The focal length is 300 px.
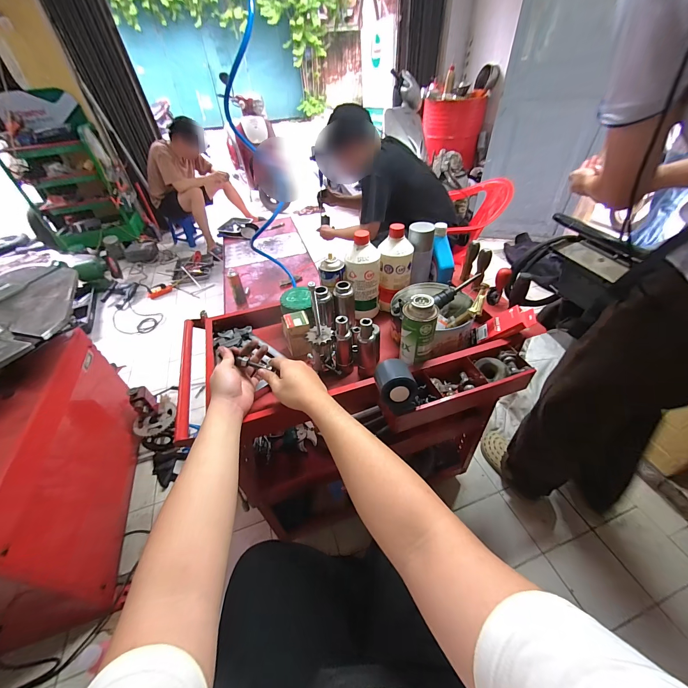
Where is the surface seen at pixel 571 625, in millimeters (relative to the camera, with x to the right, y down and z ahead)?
(163, 201, 218)

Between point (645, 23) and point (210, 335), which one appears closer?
point (645, 23)

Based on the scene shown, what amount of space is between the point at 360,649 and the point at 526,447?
27.16 inches

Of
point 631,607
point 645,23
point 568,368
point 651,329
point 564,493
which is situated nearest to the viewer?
point 645,23

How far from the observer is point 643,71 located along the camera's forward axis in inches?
16.23

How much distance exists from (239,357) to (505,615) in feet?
1.67

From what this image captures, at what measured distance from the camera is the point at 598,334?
608 millimetres

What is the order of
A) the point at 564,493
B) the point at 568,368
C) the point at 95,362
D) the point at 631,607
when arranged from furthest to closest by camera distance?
the point at 95,362, the point at 564,493, the point at 631,607, the point at 568,368

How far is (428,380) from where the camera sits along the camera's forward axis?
0.60 meters

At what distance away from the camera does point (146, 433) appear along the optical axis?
1.25 metres

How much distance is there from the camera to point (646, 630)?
834 mm

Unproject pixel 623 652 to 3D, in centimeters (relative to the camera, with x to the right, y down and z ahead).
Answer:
(18.4, 20.3, 20.1)

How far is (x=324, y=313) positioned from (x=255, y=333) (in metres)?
0.21

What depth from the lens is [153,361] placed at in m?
1.81

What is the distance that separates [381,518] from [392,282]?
550 mm

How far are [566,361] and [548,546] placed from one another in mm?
688

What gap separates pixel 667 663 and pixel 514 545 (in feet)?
1.24

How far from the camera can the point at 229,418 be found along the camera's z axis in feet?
1.63

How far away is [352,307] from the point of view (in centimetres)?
72.0

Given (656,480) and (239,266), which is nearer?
(656,480)

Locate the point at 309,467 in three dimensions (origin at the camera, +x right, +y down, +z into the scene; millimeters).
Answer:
(-94, 338, 831)

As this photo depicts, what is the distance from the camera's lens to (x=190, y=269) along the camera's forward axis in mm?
2587

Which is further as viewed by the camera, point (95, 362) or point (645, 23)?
point (95, 362)
